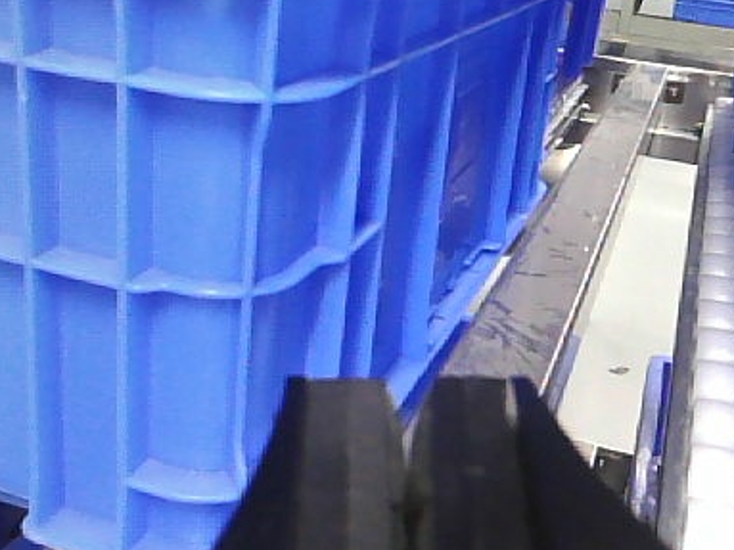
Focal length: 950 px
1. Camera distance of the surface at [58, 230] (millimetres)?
242 millimetres
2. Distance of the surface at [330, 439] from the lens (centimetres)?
10 centimetres
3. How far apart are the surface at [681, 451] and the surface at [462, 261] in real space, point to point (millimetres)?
127 millimetres
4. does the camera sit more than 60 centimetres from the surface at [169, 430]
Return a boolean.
false
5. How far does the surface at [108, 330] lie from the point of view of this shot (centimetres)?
25 centimetres
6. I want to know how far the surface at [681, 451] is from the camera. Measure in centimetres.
40 centimetres
